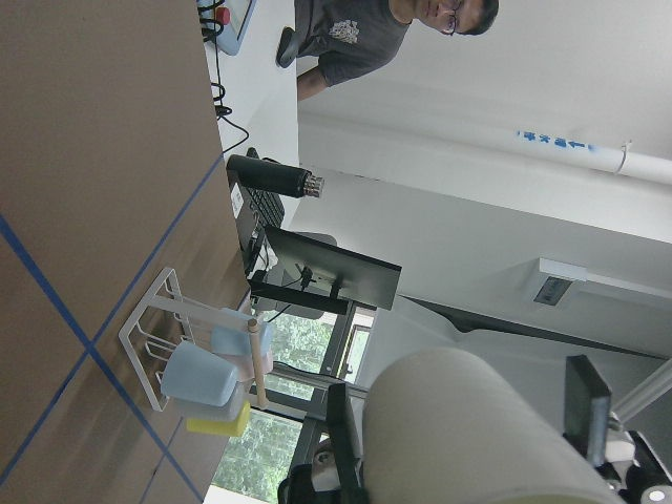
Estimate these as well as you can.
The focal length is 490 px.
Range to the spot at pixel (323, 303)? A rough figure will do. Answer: Around 50 in.
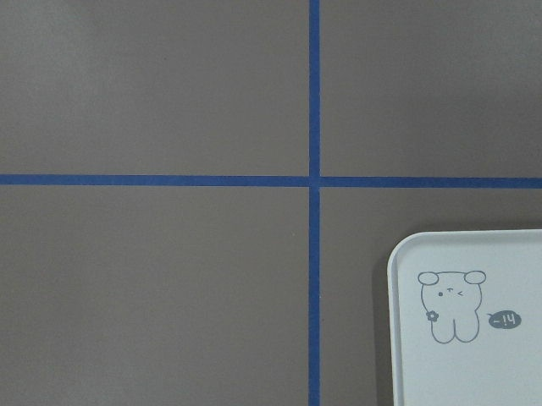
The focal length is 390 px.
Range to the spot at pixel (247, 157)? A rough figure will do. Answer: Around 15 in.
